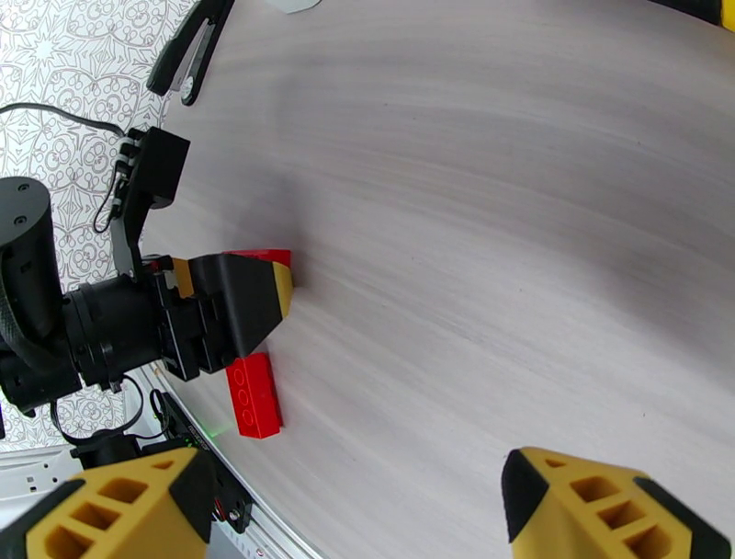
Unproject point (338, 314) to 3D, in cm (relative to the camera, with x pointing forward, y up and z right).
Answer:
(23.9, -2.0, -1.6)

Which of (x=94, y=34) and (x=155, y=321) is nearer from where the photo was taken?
(x=155, y=321)

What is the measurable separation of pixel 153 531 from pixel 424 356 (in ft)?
0.538

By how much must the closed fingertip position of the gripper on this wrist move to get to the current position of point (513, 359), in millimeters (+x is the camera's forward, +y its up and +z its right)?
(81, 13, 67)

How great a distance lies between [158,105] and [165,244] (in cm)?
24.7

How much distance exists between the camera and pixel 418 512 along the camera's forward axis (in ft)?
0.674

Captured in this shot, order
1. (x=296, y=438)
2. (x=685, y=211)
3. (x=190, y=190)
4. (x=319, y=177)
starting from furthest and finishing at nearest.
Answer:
(x=190, y=190)
(x=296, y=438)
(x=319, y=177)
(x=685, y=211)

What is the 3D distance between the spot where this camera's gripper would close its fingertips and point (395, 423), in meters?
0.129

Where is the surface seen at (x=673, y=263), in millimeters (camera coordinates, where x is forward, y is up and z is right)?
(120, 8, 129)

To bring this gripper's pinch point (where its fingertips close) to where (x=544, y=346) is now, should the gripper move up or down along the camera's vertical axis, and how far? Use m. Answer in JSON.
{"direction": "up", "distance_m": 0.020}

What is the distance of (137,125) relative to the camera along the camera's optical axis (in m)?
0.466

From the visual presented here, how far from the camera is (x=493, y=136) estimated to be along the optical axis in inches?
6.73

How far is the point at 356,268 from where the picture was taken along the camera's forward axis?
228 mm

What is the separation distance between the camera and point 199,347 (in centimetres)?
19.8

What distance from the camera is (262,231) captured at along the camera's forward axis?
0.285 meters

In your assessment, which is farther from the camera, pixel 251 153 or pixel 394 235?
pixel 251 153

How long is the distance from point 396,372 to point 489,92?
15.8 cm

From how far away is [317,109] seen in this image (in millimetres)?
245

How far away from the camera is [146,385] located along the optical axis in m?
0.499

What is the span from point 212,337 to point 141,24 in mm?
515

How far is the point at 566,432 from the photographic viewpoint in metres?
0.152

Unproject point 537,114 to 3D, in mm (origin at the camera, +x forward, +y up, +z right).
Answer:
(156, 79, 81)

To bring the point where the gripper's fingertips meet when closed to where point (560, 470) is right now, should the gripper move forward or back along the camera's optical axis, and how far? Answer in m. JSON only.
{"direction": "back", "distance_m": 0.017}

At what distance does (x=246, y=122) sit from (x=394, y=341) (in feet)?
0.729

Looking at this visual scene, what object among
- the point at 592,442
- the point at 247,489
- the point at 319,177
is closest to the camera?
the point at 592,442

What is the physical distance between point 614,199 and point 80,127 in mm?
605

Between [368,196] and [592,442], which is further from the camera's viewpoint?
[368,196]
